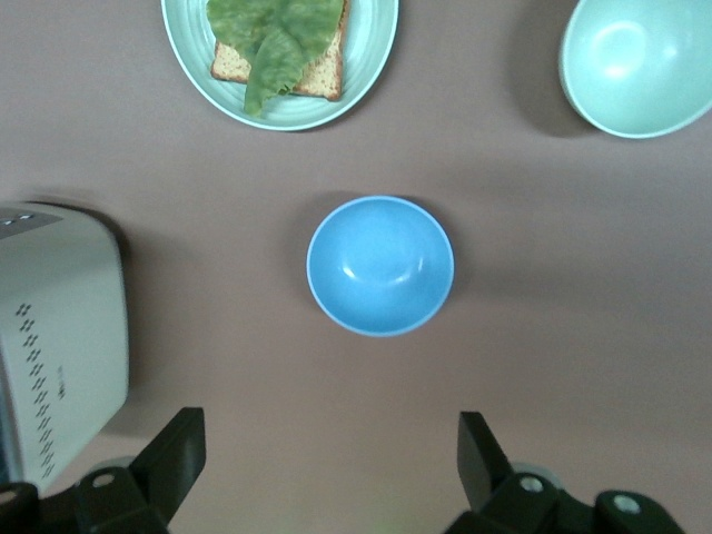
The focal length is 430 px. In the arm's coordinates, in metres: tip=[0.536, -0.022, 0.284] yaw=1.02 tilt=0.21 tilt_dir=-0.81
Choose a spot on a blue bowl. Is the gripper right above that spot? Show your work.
Blue bowl: pixel (379, 256)
Where the gripper would land: (364, 252)
Offset right in the image ≈ 0.015 m
Offset up in the image ≈ -0.006 m
Image right, in the arm's axes = (cos(yaw), sin(yaw)) = (cos(1.02), sin(1.02)) = (0.523, 0.852)
Image up, in the arm's axes = (-sin(yaw), cos(yaw)) = (-0.852, 0.523)
Move = offset right × image right + offset up × image up = 0.015 × (0.523, 0.852) + (-0.006) × (-0.852, 0.523) = (0.013, 0.010) m
New position = tip + move = (0.536, -0.022) + (0.013, 0.010) = (0.549, -0.012) m
Length of the move = √(0.013² + 0.010²) = 0.016 m
Lined up (within 0.02 m)? 0.016 < 0.02, so yes
